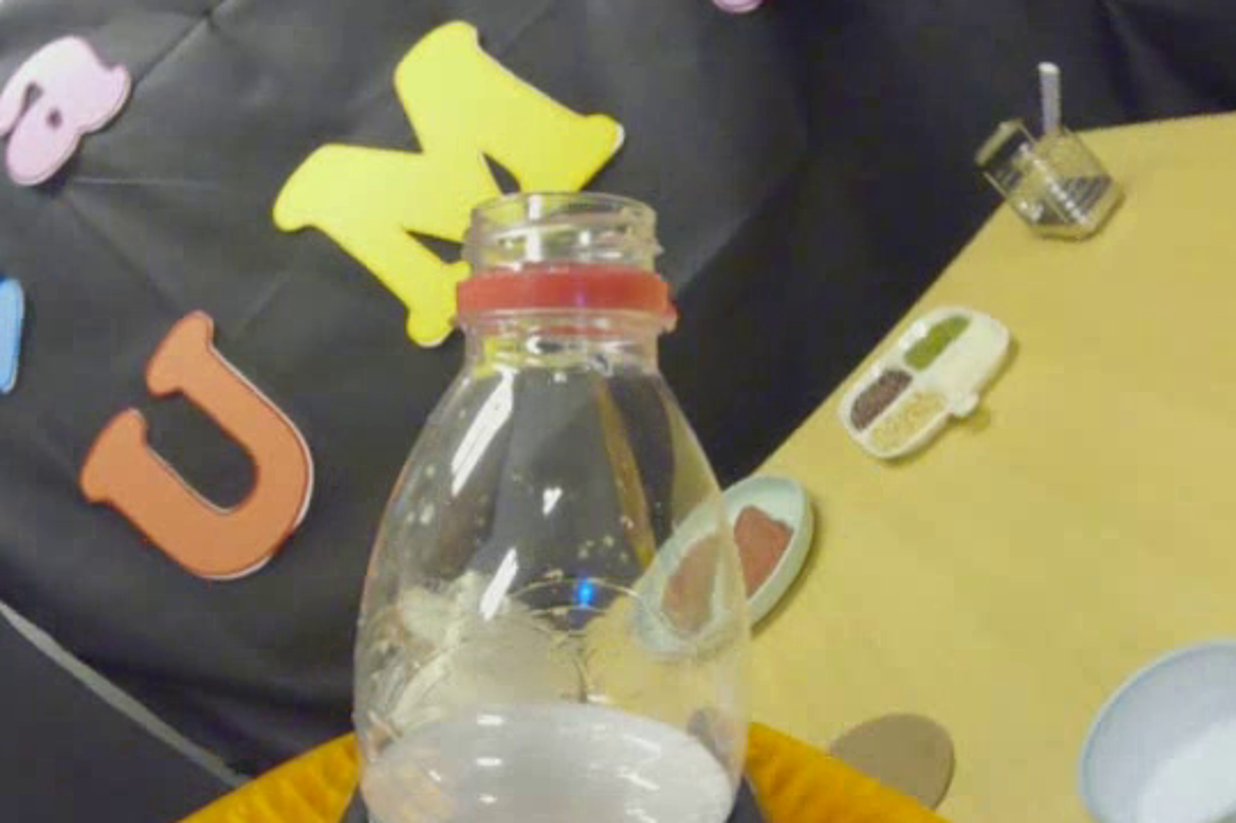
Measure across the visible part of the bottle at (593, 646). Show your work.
True size ~ 5.4 cm
Opposite edges: (358, 642), (743, 650)
Size in the image = sqrt((743 - 358)**2 + (650 - 642)**2) = 385 px
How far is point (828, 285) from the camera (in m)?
0.77
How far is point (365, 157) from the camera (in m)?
0.80
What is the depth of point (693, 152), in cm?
75.8
